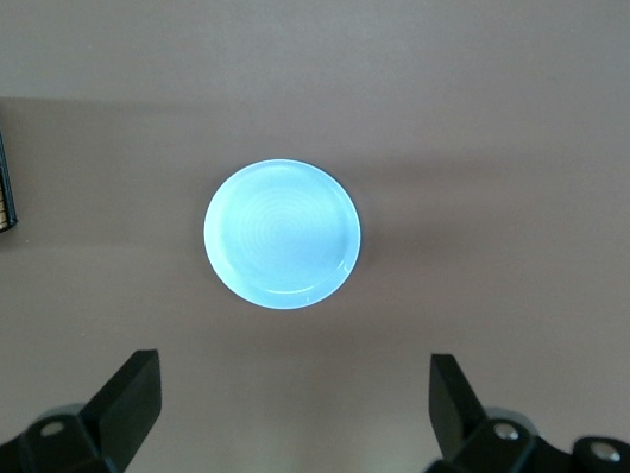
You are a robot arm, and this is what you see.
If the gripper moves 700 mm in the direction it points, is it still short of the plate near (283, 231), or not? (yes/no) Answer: No
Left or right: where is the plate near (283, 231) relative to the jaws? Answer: Left
